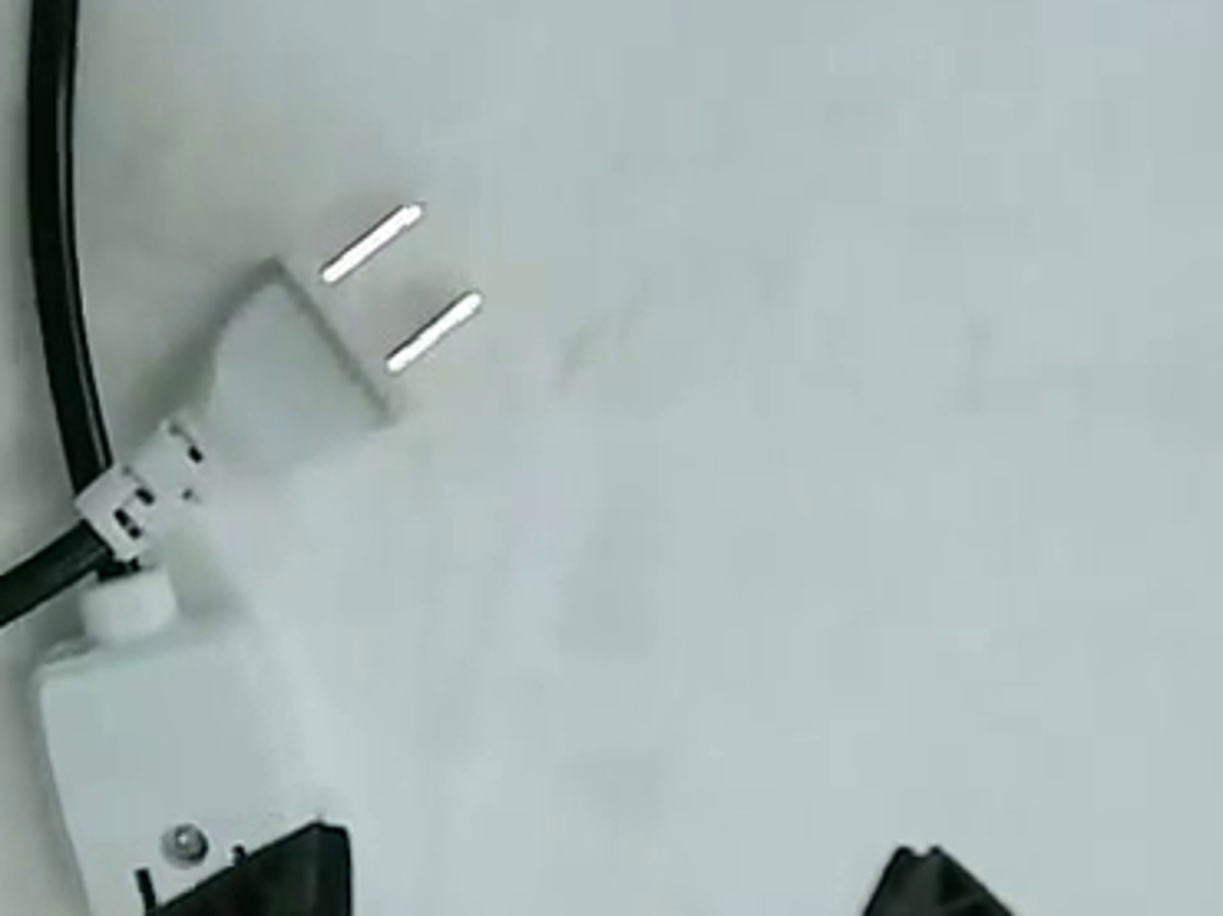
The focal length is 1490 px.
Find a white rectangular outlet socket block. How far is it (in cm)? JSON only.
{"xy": [166, 732], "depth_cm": 18.1}
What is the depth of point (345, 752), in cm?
20.2
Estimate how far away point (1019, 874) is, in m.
0.216
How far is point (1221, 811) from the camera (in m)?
0.216
